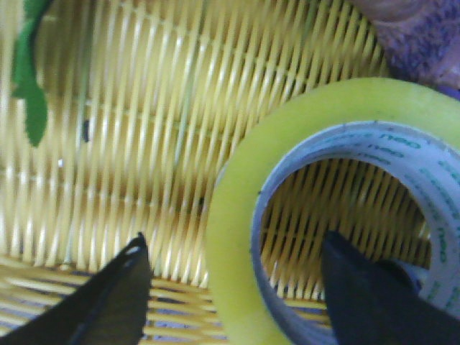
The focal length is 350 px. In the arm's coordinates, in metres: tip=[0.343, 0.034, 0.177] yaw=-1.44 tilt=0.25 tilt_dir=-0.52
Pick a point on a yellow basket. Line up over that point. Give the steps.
Yellow basket: pixel (177, 77)
Where the gripper would land: (234, 260)
Error right in the image ≈ -0.015 m
Error up in the image ≈ 0.064 m
Image right, in the arm's axes = (cos(yaw), sin(yaw)) = (cos(-1.44), sin(-1.44)) = (0.130, -0.991)
Image up, in the arm's axes = (-sin(yaw), cos(yaw)) = (0.991, 0.130)
Move = error right · image right + error up · image up = -0.015 · (0.130, -0.991) + 0.064 · (0.991, 0.130) = (0.061, 0.023) m
Target = tip + move = (0.343, 0.034) + (0.061, 0.023) = (0.404, 0.057) m
Length of the move = √(0.061² + 0.023²) = 0.065 m
Already lined up (within 0.02 m)? 0.065 ≥ 0.02, so no
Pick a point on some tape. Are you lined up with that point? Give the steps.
Tape: pixel (393, 125)
Where the gripper would land: (234, 260)
Error right in the image ≈ 0.060 m
Error up in the image ≈ 0.042 m
Image right, in the arm's axes = (cos(yaw), sin(yaw)) = (cos(-1.44), sin(-1.44)) = (0.130, -0.991)
Image up, in the arm's axes = (-sin(yaw), cos(yaw)) = (0.991, 0.130)
Move = error right · image right + error up · image up = 0.060 · (0.130, -0.991) + 0.042 · (0.991, 0.130) = (0.049, -0.054) m
Target = tip + move = (0.343, 0.034) + (0.049, -0.054) = (0.392, -0.020) m
Length of the move = √(0.049² + (-0.054)²) = 0.073 m
Lined up (within 0.02 m)? 0.073 ≥ 0.02, so no
